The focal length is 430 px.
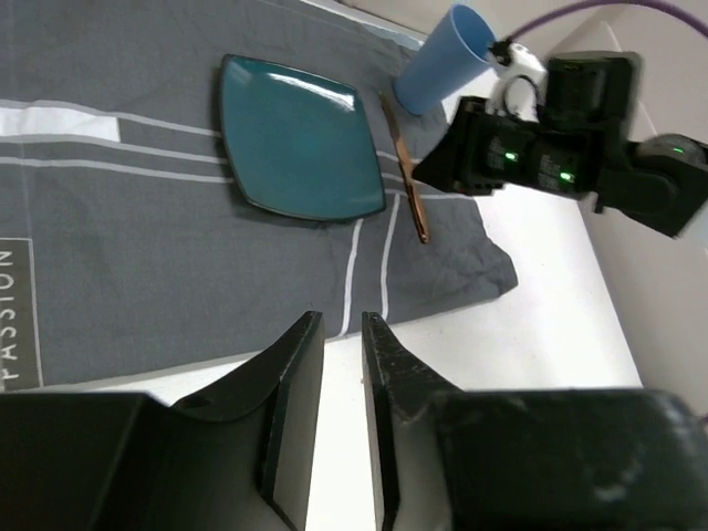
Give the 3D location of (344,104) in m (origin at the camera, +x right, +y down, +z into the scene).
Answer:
(-0.015, -0.197, 0.508)

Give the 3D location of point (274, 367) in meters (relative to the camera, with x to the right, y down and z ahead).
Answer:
(-0.018, 0.021, 0.093)

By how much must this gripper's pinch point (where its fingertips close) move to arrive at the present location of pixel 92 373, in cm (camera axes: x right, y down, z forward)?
(-17.7, 5.4, 14.6)

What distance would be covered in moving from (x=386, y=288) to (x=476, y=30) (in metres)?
0.35

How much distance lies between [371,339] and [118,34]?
41.5 cm

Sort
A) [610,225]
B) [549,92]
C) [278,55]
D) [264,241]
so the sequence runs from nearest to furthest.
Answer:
[549,92] < [264,241] < [278,55] < [610,225]

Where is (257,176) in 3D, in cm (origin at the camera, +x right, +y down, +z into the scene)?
(-9.5, -9.1, 41.1)

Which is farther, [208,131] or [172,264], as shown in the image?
[208,131]

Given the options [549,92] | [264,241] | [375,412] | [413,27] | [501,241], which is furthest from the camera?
[413,27]

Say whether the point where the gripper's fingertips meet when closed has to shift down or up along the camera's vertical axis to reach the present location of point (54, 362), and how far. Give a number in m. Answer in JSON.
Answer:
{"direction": "down", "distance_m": 0.044}

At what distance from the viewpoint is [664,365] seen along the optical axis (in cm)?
75.2

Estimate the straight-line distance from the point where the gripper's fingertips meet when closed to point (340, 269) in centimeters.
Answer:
29.7

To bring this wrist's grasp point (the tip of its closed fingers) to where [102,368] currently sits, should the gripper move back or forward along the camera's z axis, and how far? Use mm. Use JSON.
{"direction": "forward", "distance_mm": 150}

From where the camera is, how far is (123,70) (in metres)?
0.38

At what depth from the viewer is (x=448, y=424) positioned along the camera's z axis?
0.04 metres

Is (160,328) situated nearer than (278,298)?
Yes

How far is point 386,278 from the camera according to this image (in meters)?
0.48

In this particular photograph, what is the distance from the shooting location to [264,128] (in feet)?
1.43

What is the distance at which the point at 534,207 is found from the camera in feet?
2.36

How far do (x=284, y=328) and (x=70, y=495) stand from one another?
1.193ft

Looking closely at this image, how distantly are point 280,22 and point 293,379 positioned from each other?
515 millimetres

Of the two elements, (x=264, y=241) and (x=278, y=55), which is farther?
(x=278, y=55)

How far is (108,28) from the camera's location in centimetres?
38.0

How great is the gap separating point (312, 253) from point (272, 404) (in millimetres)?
361

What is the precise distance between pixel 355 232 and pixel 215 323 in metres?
0.18

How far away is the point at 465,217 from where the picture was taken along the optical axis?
0.59 meters

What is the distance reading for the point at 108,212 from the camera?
0.33 meters
